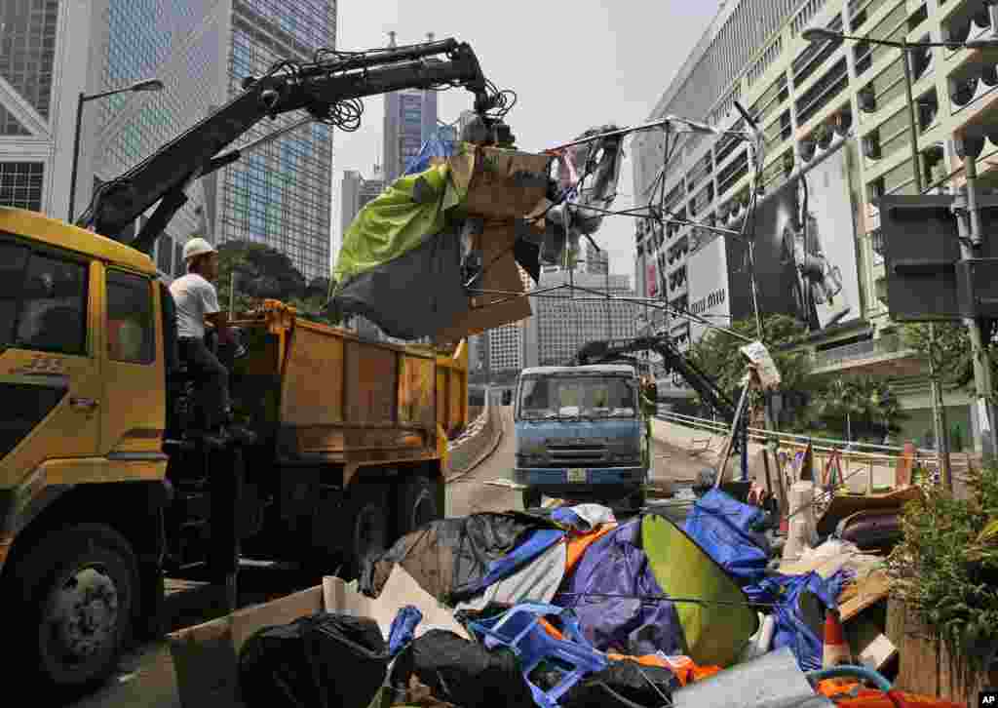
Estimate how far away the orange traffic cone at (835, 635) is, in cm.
388.3
